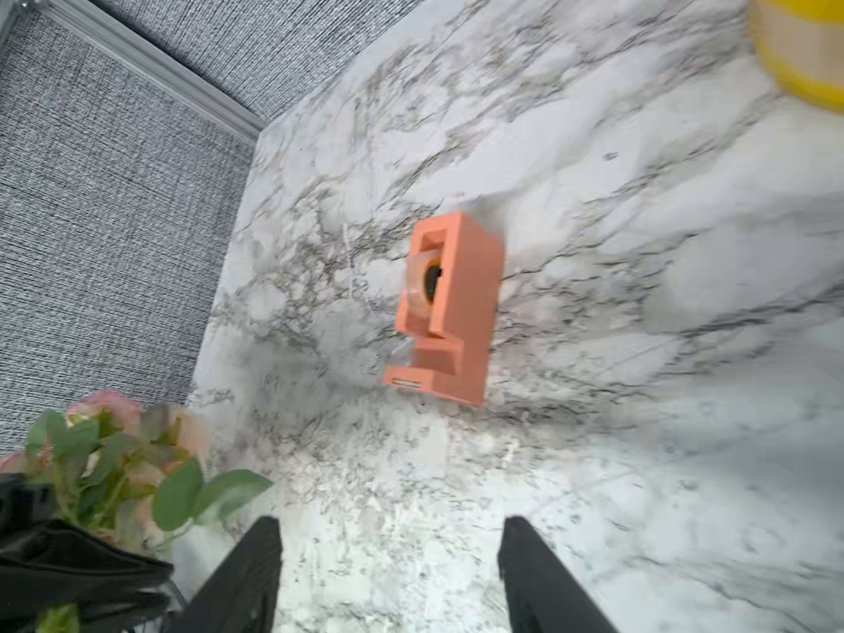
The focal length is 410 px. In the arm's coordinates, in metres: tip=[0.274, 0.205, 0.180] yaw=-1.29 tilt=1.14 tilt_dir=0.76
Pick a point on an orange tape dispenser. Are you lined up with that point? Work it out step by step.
Orange tape dispenser: pixel (448, 300)
Spot straight below the gripper: (640, 541)
Gap right in the image ≈ -0.062 m
Gap up in the image ≈ 0.127 m
Image right, in the arm's axes = (cos(yaw), sin(yaw)) = (cos(-1.29), sin(-1.29)) = (0.277, -0.961)
Image up, in the arm's axes = (-sin(yaw), cos(yaw)) = (0.961, 0.277)
Move = gap right × image right + gap up × image up = -0.062 × (0.277, -0.961) + 0.127 × (0.961, 0.277) = (0.105, 0.095) m
Goal = tip + move = (0.274, 0.205) + (0.105, 0.095) = (0.379, 0.300) m
Distance to move = √(0.105² + 0.095²) = 0.142 m
Lined up (within 0.02 m)? 0.142 ≥ 0.02, so no
